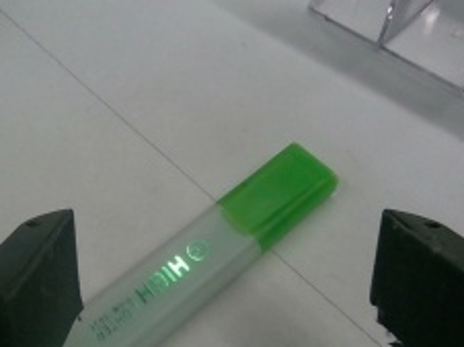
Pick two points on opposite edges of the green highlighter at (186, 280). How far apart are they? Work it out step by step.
Real size ≈ 2.3 cm
Edge pixels: (158, 248), (205, 302)
Apparent size = √((205 - 158)² + (302 - 248)²) = 72 px
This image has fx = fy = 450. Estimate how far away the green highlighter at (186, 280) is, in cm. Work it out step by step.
Distance from the camera = focal length · real size / apparent size = 450 · 2.3 / 72 = 14.4 cm
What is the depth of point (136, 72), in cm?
20.7
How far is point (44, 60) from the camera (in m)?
0.217
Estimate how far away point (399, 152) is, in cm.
17.5
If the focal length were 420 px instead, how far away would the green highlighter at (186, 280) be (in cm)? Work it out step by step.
Distance from the camera = focal length · real size / apparent size = 420 · 2.3 / 72 = 13.4 cm
